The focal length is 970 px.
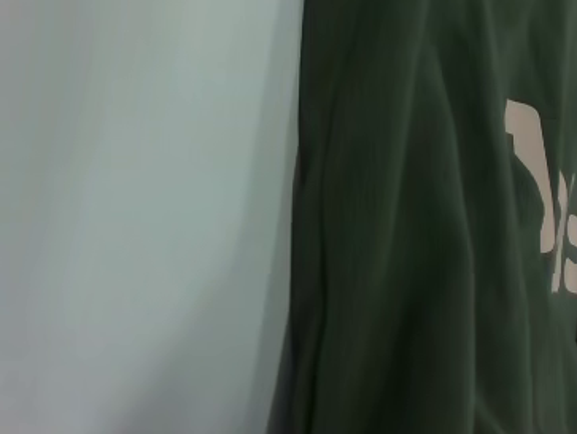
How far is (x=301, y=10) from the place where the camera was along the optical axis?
0.667ft

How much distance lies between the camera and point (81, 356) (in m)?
0.14

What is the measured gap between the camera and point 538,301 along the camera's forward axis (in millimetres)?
316

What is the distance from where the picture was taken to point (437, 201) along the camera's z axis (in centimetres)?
21.7

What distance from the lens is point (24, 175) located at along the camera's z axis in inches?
5.15

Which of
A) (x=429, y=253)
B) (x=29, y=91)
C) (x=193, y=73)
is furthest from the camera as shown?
(x=429, y=253)

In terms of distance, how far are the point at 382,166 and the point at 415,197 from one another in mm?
14

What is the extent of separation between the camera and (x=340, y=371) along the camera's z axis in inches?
7.86

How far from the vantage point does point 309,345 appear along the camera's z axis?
20.1 centimetres

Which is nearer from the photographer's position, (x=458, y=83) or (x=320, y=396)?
(x=320, y=396)

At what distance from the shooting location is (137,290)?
154 mm

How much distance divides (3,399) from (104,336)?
0.02 meters

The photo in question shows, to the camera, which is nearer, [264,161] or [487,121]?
[264,161]

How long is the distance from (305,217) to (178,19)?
0.06 meters

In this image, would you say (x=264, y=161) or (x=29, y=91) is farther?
(x=264, y=161)

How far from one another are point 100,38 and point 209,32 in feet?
0.10

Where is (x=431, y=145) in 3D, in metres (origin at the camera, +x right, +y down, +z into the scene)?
(0.032, -0.016, 0.220)

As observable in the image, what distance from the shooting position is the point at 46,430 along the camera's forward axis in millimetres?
135

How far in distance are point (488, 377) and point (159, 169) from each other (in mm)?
131

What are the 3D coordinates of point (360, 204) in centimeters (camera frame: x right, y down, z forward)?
(1.5, -0.3, 20.4)

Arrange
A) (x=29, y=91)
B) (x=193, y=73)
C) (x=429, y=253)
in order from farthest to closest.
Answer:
(x=429, y=253) → (x=193, y=73) → (x=29, y=91)

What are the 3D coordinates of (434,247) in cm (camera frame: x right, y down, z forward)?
(3.1, 0.6, 21.3)
